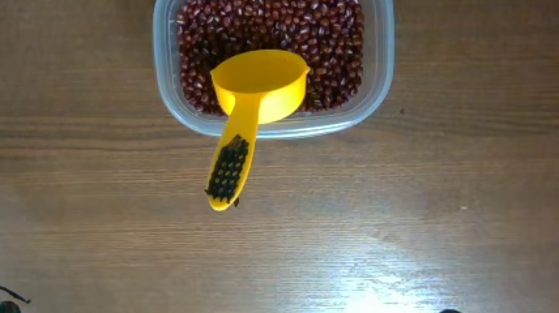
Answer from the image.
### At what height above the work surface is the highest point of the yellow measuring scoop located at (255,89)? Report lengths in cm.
14.9

